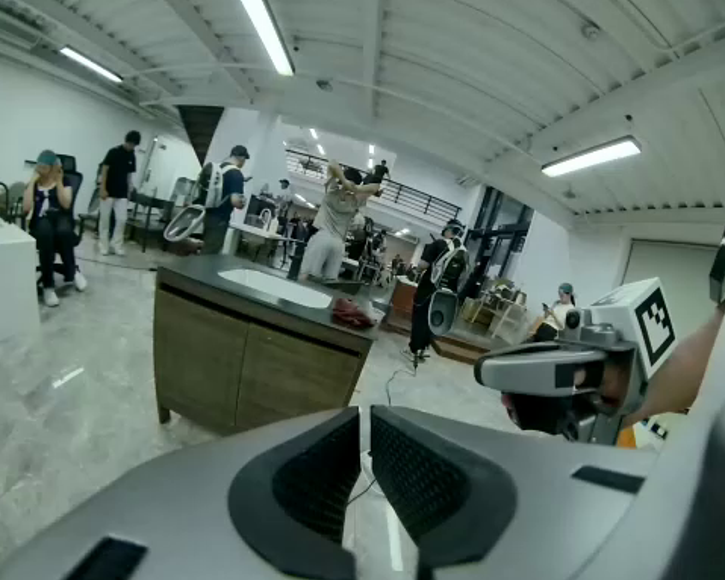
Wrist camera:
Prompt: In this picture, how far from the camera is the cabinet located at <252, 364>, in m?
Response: 0.71 metres.

